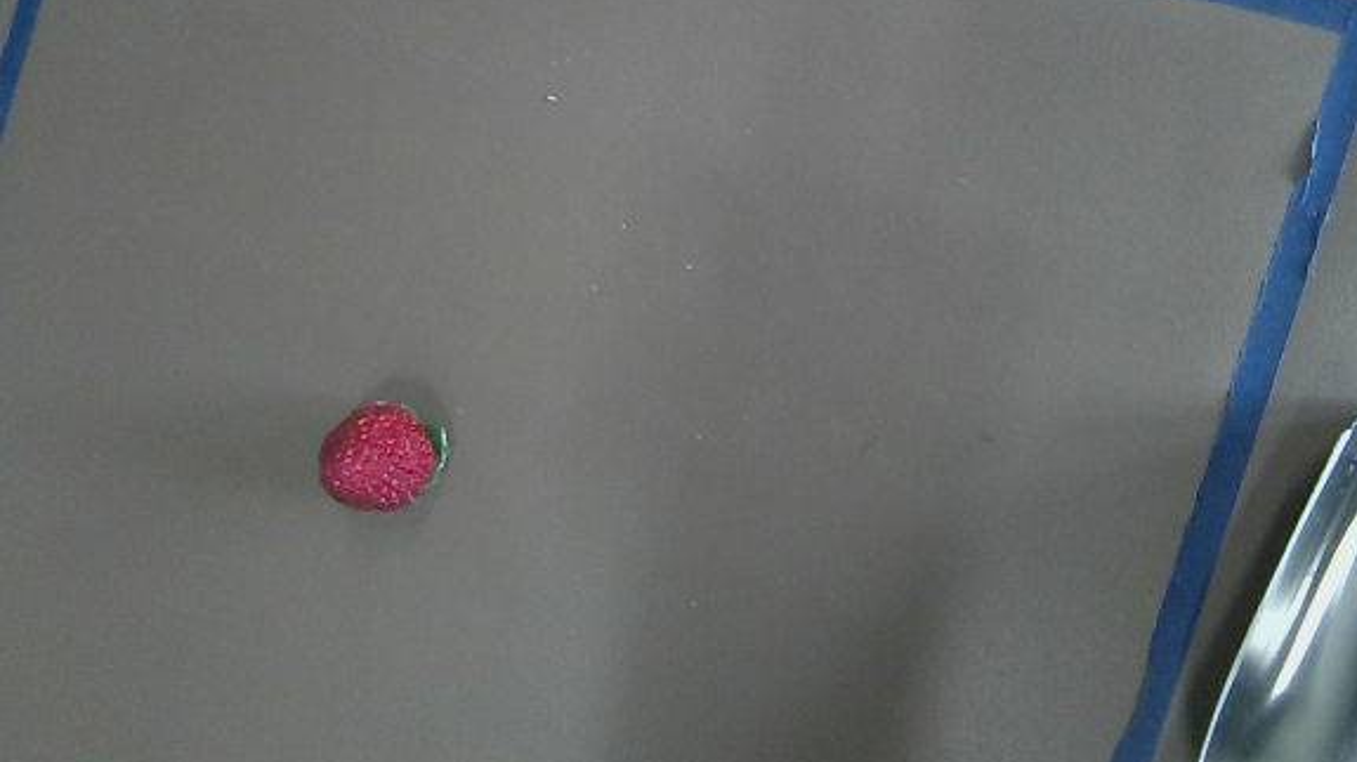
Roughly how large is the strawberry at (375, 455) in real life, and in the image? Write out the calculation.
True size ≈ 3.1 cm
Opposite edges: (332, 431), (429, 486)
Size in the image = √((429 − 332)² + (486 − 431)²) = 112 px
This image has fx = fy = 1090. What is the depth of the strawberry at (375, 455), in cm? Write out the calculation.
Depth = focal length × true size ÷ size in the image = 1090 × 3.1 ÷ 112 = 30.2 cm
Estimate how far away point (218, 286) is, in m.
0.347
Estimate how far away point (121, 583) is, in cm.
34.9
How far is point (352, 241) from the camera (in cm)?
33.9
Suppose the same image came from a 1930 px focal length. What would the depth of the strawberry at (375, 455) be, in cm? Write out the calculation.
Depth = focal length × true size ÷ size in the image = 1930 × 3.1 ÷ 112 = 53.4 cm
